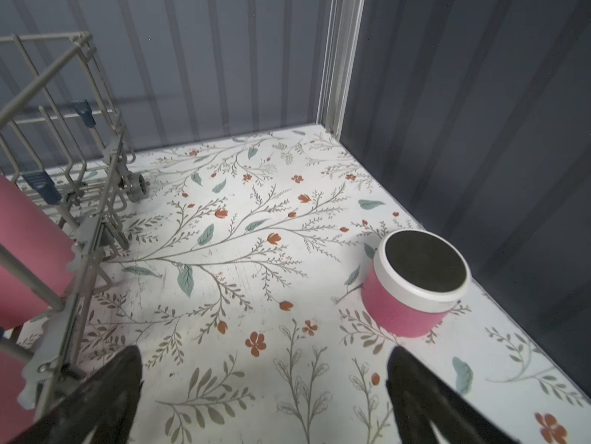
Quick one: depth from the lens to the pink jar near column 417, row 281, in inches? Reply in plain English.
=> Roughly 6.7 inches.
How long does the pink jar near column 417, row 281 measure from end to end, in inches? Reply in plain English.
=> I'd say 3.2 inches.
